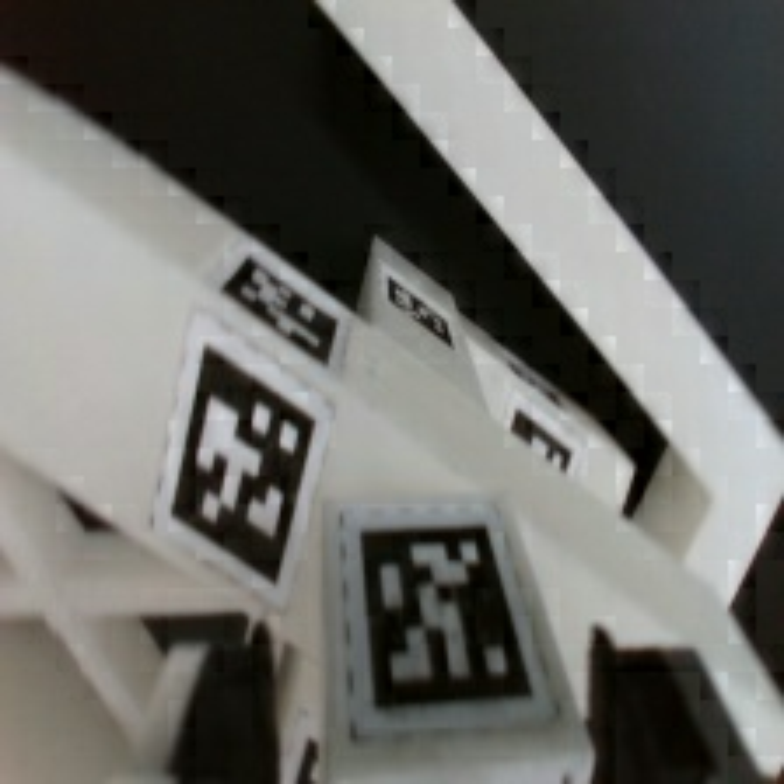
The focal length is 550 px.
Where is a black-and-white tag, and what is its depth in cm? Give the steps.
Pixel: (246, 446)
Opposite edges: (170, 446), (318, 475)
Span in pixels = sqrt((318 - 170)**2 + (475 - 446)**2) = 151 px
Real span ~ 2.6 cm
Depth = focal length * real span / span in pixels = 550 * 2.6 / 151 = 9.5 cm
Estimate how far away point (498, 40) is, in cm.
18.1
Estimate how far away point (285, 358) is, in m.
0.096
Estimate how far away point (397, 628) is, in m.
0.074
